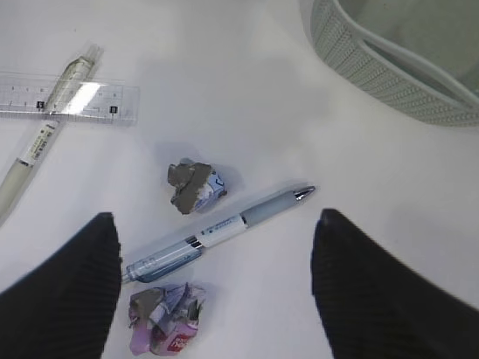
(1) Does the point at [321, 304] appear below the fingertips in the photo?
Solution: Yes.
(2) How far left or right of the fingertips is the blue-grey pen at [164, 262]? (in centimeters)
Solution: Roughly 3.0 centimeters to the left.
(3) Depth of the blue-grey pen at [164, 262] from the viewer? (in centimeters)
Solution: Maybe 28.4 centimeters.
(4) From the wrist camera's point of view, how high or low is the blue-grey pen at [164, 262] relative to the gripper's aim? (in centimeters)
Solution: Roughly 12.3 centimeters down.
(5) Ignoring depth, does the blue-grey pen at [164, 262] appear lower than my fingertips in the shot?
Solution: Yes.
